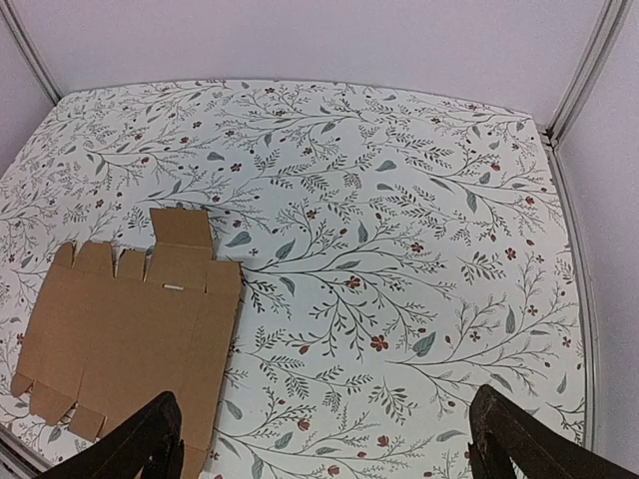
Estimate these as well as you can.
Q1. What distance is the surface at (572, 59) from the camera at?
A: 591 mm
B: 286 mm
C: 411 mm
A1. C

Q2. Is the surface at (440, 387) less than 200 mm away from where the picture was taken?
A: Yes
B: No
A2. B

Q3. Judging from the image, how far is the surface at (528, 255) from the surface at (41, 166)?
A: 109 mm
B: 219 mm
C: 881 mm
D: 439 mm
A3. C

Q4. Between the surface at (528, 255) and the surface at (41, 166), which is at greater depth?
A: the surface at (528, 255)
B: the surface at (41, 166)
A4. B

